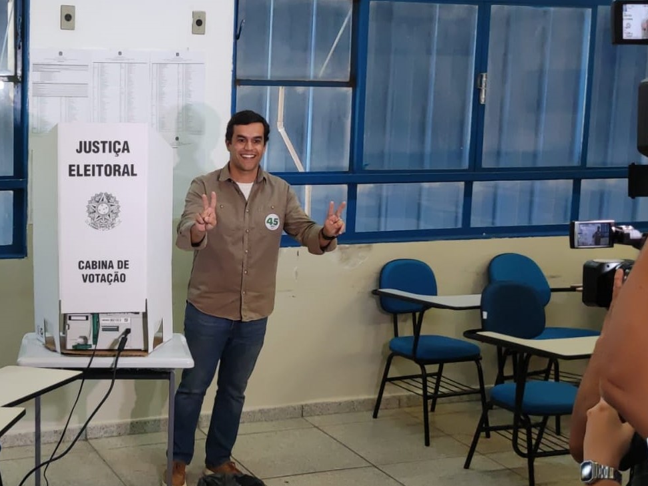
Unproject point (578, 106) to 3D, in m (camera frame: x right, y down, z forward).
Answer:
(1.54, -0.83, 5.48)

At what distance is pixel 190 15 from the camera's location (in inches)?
168

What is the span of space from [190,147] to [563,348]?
1958 millimetres

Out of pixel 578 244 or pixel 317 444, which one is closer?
pixel 578 244

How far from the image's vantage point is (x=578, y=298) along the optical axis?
5521 mm

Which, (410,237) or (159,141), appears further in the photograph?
(410,237)

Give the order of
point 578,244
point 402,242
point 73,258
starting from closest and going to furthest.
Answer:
point 578,244, point 73,258, point 402,242

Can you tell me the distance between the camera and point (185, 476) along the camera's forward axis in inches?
154

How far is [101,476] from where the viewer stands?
3876mm

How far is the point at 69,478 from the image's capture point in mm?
3814

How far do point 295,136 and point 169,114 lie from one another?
2.56 ft

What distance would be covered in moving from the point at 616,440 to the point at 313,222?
2670mm

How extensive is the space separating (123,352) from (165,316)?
0.28 m

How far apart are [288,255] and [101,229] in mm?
1625

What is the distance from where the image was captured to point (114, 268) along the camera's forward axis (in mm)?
3168

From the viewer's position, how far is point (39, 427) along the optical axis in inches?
137

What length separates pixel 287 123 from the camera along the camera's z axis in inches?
186

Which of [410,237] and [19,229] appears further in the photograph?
[410,237]

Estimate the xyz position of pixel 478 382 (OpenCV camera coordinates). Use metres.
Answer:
(0.91, 0.82, 5.30)

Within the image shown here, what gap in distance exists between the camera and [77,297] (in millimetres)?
3164

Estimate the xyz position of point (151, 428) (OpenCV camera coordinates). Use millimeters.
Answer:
(-872, 939, 4457)

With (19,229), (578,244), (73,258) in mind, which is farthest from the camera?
(19,229)

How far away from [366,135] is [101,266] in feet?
7.08
